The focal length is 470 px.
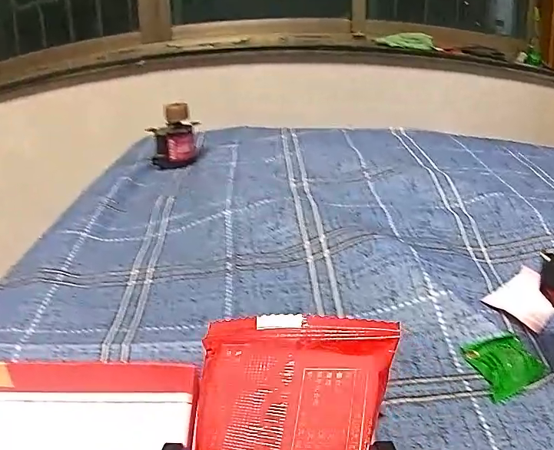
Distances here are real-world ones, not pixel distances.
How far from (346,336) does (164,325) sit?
9.23 inches

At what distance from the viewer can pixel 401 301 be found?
336 millimetres

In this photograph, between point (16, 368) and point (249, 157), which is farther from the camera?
point (249, 157)

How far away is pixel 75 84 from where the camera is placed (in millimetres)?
1350

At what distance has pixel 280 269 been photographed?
15.27 inches

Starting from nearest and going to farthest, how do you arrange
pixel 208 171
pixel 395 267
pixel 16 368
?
1. pixel 16 368
2. pixel 395 267
3. pixel 208 171

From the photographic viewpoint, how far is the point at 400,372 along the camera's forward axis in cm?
28.3

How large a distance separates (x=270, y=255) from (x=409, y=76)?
1.126 metres

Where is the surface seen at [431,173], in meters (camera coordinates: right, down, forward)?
(0.169, -0.061, 0.505)

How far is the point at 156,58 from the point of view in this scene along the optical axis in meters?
1.331

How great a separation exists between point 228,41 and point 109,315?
1.203m

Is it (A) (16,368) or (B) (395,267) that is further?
(B) (395,267)

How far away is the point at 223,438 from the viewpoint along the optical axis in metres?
0.111

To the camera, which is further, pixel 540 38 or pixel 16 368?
pixel 540 38

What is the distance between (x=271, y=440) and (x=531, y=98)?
1.561 metres

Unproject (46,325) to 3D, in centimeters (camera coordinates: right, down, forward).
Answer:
(-17.8, 7.1, 32.9)

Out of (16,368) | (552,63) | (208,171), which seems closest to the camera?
(16,368)

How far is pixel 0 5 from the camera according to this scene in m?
1.371

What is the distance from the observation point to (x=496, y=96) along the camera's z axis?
1352mm

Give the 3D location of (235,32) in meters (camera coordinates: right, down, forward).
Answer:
(-0.127, -0.618, 1.417)

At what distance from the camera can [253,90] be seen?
1.370 m

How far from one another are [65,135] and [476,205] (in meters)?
1.331

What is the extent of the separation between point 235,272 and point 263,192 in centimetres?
12.7
